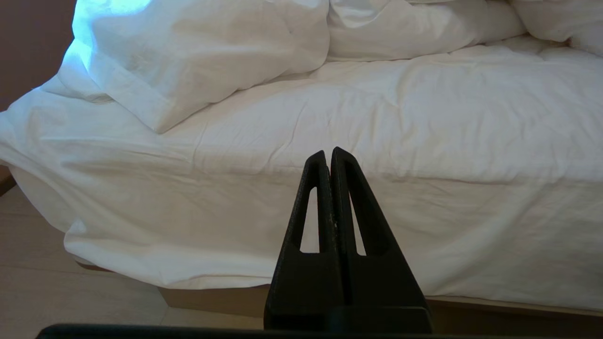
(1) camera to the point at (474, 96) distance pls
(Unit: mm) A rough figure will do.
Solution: 459 mm
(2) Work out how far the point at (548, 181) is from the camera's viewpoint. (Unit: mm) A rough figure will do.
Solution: 372 mm
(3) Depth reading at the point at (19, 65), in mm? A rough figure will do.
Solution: 1250 mm
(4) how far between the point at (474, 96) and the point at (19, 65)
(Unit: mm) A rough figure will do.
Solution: 1650 mm
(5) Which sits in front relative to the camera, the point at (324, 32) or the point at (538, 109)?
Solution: The point at (538, 109)
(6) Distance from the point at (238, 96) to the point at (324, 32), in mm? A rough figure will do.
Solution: 200 mm
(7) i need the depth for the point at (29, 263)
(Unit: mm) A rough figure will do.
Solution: 947 mm
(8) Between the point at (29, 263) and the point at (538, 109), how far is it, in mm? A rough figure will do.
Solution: 1333 mm
